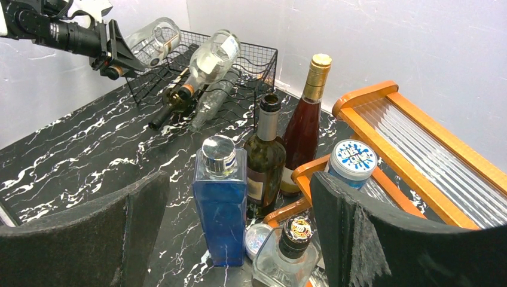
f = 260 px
Comparing the reddish wine bottle seen at (301, 131) and the blue square bottle seen at (219, 183), the object at the greater distance from the gripper's fingertips is the reddish wine bottle.
In image terms, to be aligned with the gripper, the dark green wine bottle seen at (265, 149) must travel to the left.
